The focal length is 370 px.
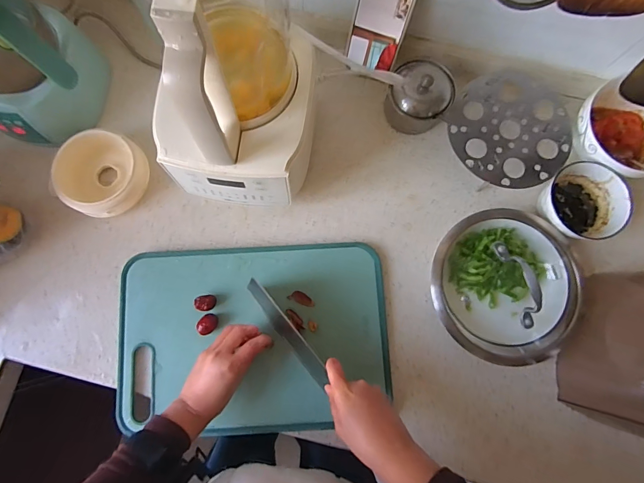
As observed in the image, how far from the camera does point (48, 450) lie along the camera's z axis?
24.88 inches

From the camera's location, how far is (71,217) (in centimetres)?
52.7

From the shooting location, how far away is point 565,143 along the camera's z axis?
534mm

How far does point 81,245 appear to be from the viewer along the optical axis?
52.1cm

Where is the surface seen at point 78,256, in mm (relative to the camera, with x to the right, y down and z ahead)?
(-350, 21, 517)

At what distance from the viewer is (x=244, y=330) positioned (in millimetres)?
456

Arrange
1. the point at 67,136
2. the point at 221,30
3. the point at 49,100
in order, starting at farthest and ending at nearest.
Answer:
the point at 67,136 → the point at 49,100 → the point at 221,30

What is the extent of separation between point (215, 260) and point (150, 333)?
13.1 cm

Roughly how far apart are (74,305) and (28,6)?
15.42 inches

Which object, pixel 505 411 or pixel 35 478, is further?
pixel 35 478

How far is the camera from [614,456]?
51.9 centimetres

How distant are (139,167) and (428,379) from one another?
496 millimetres

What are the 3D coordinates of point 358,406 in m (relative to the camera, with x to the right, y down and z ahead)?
(0.038, 0.175, 0.396)

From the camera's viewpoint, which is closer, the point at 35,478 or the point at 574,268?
the point at 574,268

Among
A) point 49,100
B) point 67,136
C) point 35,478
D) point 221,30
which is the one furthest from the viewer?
point 35,478

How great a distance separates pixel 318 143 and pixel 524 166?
28.7 cm

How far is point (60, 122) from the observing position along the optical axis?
1.610ft

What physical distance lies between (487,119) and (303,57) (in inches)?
10.95

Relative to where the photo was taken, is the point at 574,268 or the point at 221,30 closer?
the point at 221,30

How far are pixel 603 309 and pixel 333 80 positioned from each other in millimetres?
490

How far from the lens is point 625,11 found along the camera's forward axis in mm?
339

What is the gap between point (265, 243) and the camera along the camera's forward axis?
0.540 m

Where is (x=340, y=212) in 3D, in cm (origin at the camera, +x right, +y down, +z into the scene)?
(2.6, -4.3, 55.2)
